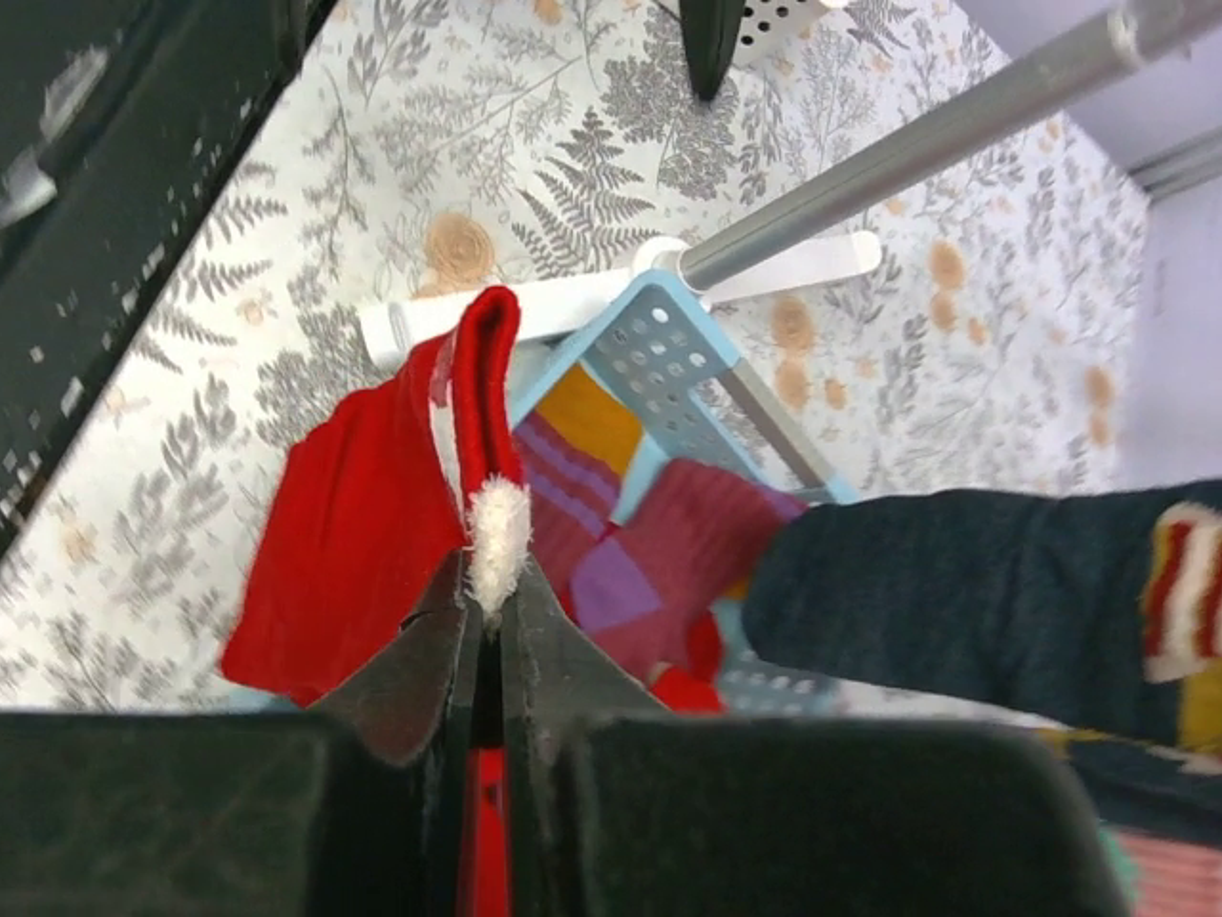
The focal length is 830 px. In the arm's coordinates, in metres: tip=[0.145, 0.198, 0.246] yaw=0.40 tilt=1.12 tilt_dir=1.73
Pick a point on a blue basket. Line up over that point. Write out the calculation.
Blue basket: pixel (653, 348)
Going straight down, the gripper lands at: (250, 601)
Gap right in the image ≈ 0.184 m
Gap up in the image ≈ 0.127 m
Image right, in the arm's axes = (cos(yaw), sin(yaw)) = (cos(0.40), sin(0.40)) = (0.921, 0.389)
Image up, in the arm's axes = (-sin(yaw), cos(yaw)) = (-0.389, 0.921)
Move = gap right * image right + gap up * image up = 0.184 * (0.921, 0.389) + 0.127 * (-0.389, 0.921) = (0.120, 0.189) m
Target = tip + move = (0.145, 0.198) + (0.120, 0.189) = (0.265, 0.387) m
Distance to move = sqrt(0.120^2 + 0.189^2) = 0.224 m
Already lined up (within 0.02 m)? 0.224 >= 0.02, so no
